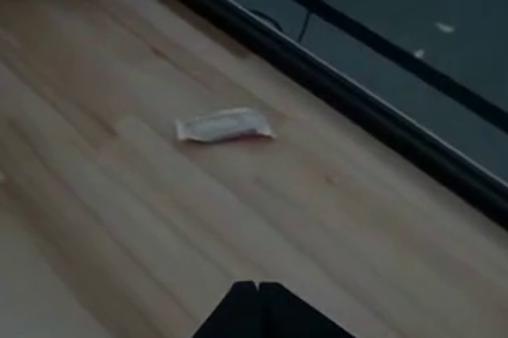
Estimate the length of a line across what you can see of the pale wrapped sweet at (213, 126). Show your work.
Actual span ~ 7.9 cm
Endpoints: (175, 130), (267, 121)
Apparent span = sqrt((267 - 175)**2 + (130 - 121)**2) = 92 px
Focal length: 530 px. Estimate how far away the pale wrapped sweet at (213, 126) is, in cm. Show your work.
Depth = focal length * actual span / apparent span = 530 * 7.9 / 92 = 45.5 cm
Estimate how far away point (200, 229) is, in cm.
41.0
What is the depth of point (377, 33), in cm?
173.8
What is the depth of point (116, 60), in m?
0.501
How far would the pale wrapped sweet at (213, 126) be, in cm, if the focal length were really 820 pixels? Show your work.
Depth = focal length * actual span / apparent span = 820 * 7.9 / 92 = 70.4 cm
